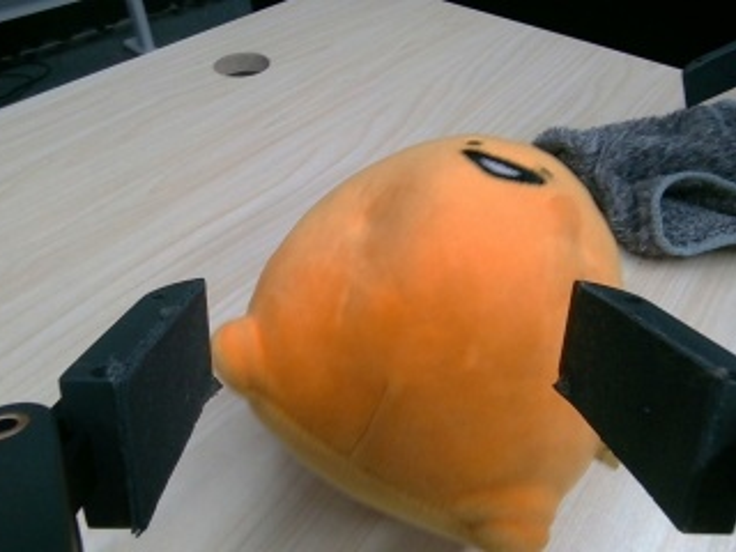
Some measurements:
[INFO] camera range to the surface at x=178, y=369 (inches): 3
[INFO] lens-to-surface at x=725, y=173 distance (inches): 12
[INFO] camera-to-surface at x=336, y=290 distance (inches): 5
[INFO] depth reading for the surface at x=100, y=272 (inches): 10
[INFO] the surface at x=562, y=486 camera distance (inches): 5
